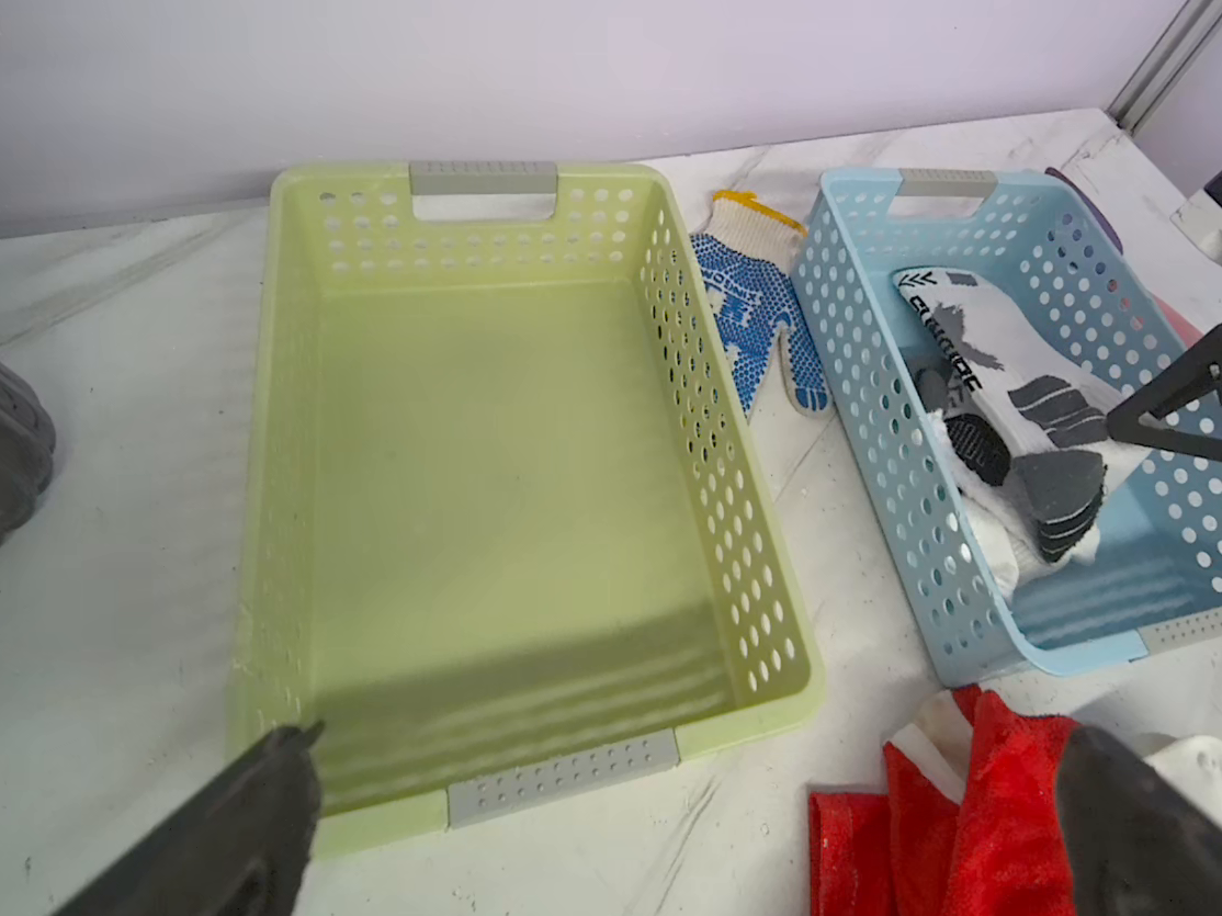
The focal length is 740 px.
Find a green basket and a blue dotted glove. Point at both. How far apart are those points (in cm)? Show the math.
Green basket: at (519, 603), depth ≈ 35.9 cm
Blue dotted glove: at (760, 320), depth ≈ 49.7 cm
Difference across the image ≈ 18.6 cm
Depth difference = 49.7 − 35.9 = 13.8 cm
Straight-line distance = √(difference across the image² + depth difference²) = √(18.6² + 13.8²) = 23.2 cm
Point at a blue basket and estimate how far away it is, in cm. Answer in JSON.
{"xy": [1213, 558], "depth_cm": 44.2}
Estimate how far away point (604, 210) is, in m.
0.444
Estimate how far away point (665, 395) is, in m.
0.442
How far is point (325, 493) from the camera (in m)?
0.368
